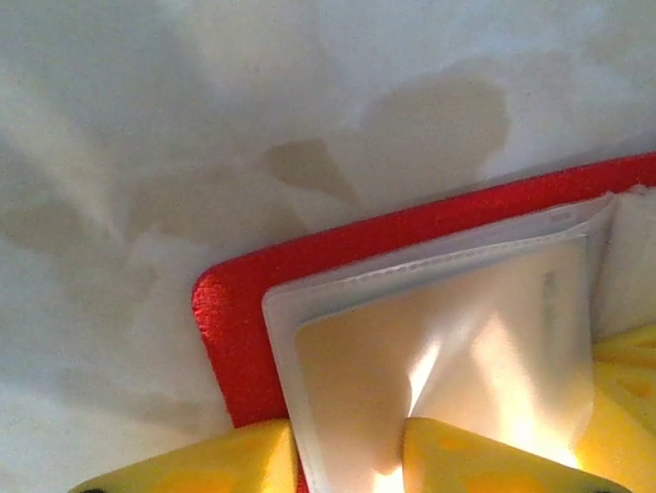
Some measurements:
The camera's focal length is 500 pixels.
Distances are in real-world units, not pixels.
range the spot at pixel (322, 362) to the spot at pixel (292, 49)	0.048 metres.
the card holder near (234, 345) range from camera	0.079 metres.
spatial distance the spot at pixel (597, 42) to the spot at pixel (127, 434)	0.101 metres.
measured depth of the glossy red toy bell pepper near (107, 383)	Glossy red toy bell pepper not visible.
